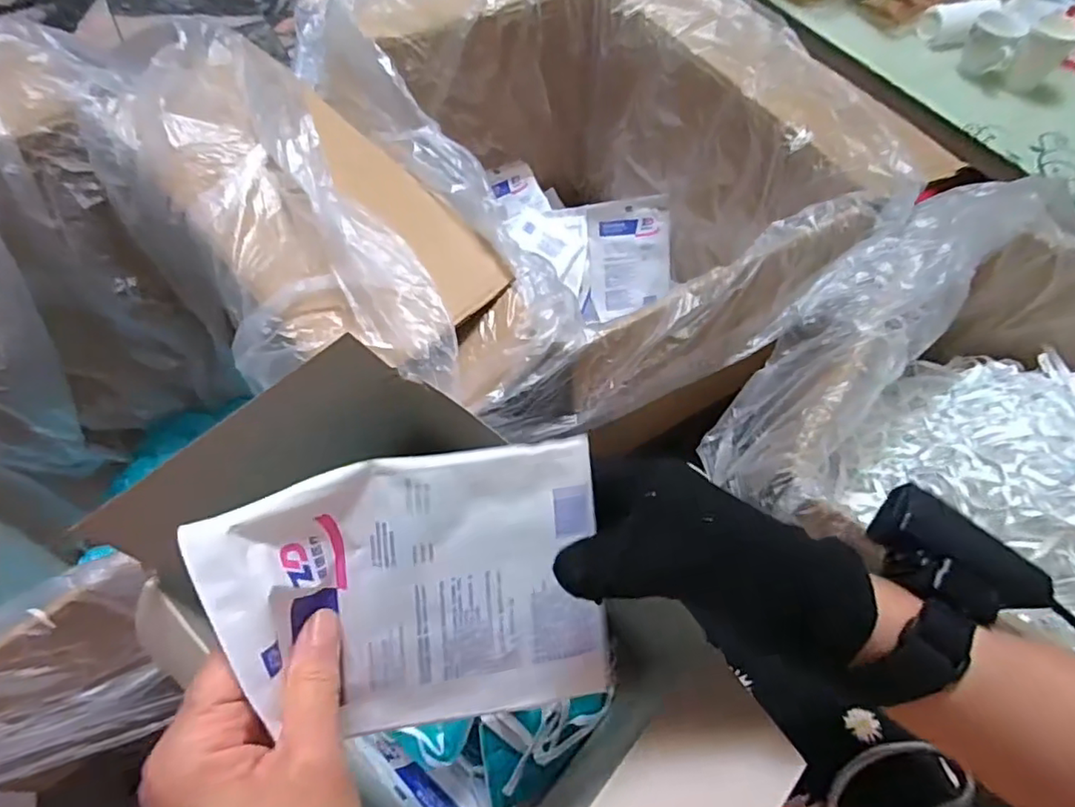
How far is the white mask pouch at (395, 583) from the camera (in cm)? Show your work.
Edge pixels: (188, 575), (595, 512)
Real span ≈ 18.2 cm
Span in pixels = √((595 − 188)² + (575 − 512)²) = 412 px
Focal length ≈ 590 px
Distance = focal length × real span ÷ span in pixels = 590 × 18.2 ÷ 412 = 26.1 cm
